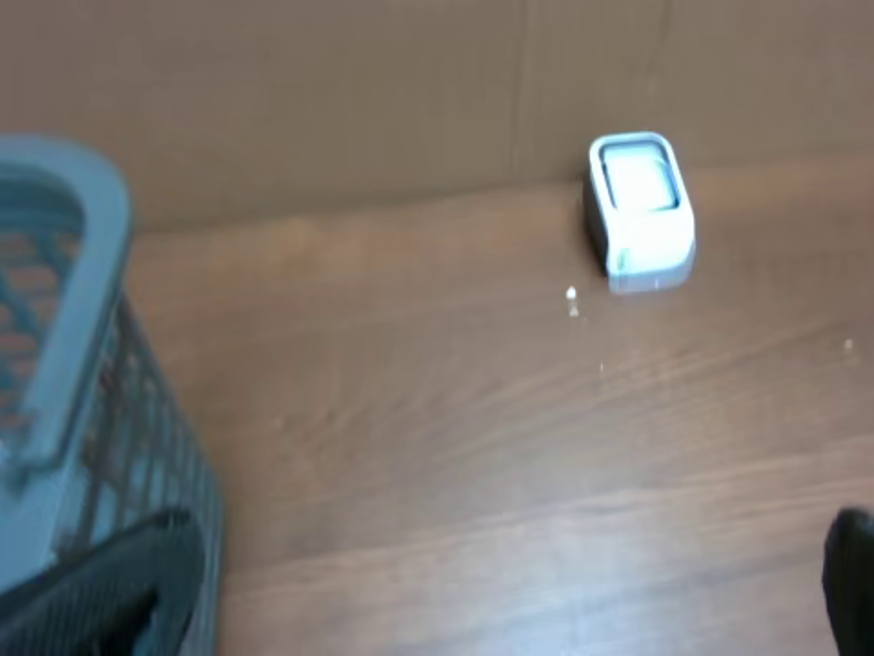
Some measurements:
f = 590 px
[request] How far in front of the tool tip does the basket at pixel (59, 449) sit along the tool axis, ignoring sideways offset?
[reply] About 7.9 cm
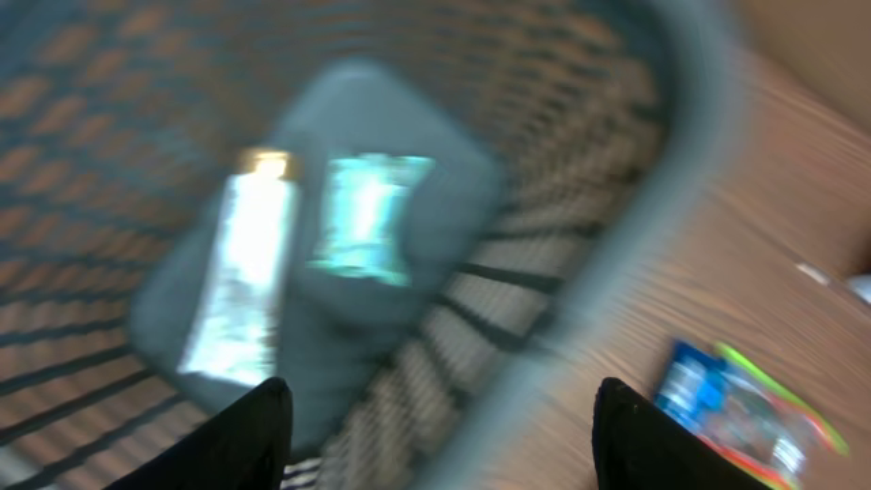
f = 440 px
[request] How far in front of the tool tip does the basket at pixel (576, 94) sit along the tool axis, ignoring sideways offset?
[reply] About 21.6 cm
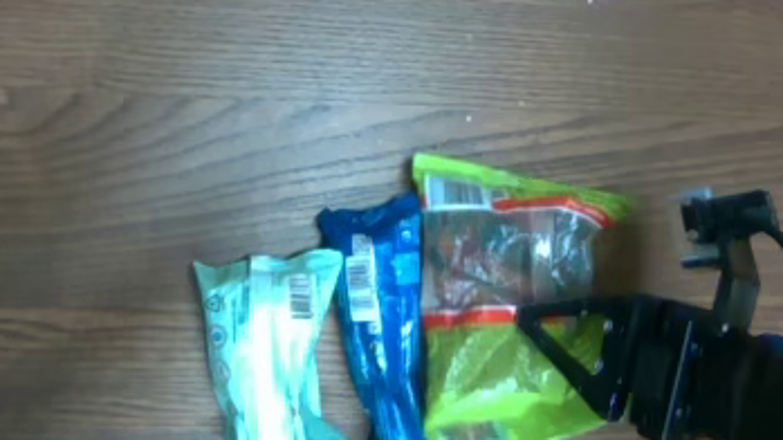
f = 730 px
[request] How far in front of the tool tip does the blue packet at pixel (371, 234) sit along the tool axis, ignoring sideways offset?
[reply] About 28.0 cm
